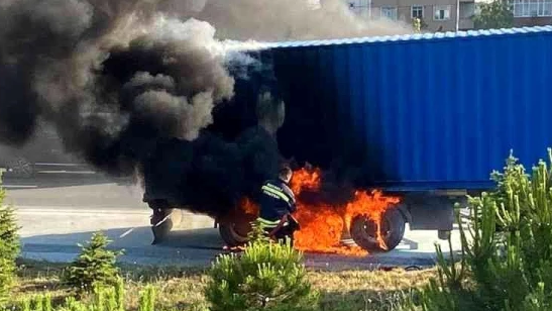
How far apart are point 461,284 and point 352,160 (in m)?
8.45

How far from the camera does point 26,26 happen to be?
13.6m

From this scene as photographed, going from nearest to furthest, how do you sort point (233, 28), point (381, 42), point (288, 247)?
point (288, 247)
point (381, 42)
point (233, 28)

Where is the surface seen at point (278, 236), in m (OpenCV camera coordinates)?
(0.02, 1.19, 12.29)

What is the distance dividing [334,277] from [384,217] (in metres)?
2.31

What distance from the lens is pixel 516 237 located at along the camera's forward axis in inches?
162

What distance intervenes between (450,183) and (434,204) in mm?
552

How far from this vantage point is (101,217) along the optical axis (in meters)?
16.5

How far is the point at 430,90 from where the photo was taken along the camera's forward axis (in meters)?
12.5

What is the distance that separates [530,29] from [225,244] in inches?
220

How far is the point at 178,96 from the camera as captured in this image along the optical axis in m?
12.6

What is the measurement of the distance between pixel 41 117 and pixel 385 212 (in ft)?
19.0

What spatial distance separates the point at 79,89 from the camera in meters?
13.3

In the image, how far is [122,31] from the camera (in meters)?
14.0

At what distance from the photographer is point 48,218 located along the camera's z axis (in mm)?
16418

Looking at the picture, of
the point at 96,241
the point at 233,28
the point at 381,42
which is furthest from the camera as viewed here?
the point at 233,28

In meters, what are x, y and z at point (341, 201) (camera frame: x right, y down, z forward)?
(0.97, 0.69, 12.81)

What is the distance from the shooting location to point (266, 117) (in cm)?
1310

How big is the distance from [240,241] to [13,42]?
5.08 m

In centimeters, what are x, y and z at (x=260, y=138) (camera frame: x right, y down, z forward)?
(-24, -25, 1237)

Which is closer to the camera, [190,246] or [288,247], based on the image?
[288,247]

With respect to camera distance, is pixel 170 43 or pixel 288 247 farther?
pixel 170 43

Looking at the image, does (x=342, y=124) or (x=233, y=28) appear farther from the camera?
(x=233, y=28)
